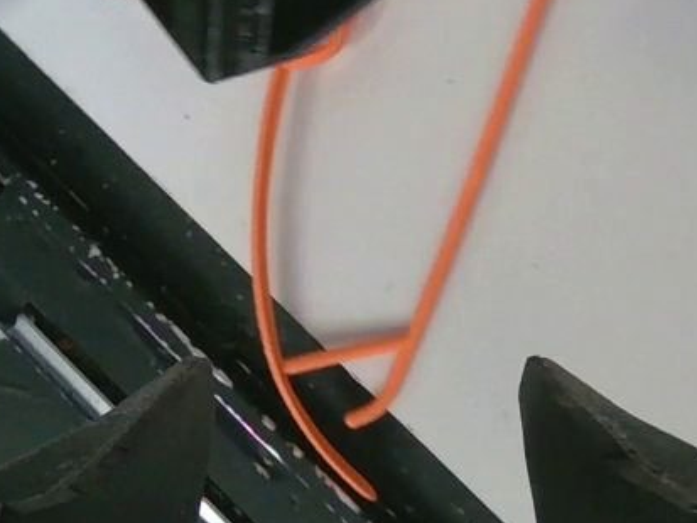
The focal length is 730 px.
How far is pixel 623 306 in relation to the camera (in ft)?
1.008

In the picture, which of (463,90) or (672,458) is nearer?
(672,458)

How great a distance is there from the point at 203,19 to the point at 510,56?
214 mm

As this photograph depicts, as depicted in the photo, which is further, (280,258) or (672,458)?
(280,258)

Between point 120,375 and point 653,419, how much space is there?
0.791 feet

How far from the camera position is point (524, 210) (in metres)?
0.313

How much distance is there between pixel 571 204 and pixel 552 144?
0.027m

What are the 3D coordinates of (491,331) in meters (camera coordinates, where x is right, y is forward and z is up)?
(0.063, 0.317, -0.031)

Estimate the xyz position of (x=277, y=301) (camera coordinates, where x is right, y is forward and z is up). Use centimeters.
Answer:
(-3.2, 33.2, -1.8)

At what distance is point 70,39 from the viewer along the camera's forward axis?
0.343m

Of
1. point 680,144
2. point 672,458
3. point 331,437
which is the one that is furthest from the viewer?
point 331,437

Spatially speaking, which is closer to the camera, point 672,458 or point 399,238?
point 672,458

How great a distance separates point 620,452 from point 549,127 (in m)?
0.238

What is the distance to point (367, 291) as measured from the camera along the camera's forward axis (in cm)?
32.5

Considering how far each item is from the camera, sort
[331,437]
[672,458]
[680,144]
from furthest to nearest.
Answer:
[331,437], [680,144], [672,458]

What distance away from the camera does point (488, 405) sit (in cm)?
31.8

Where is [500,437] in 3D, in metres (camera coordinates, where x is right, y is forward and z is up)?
(0.068, 0.318, -0.078)

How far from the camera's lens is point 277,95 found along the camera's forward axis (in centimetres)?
31.4

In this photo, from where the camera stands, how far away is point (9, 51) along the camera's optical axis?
1.161ft

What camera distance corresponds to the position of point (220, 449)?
1.102 ft

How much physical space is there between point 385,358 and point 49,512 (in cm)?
25.4

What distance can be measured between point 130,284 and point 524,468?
0.646ft

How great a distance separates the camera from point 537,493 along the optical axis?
0.427 feet
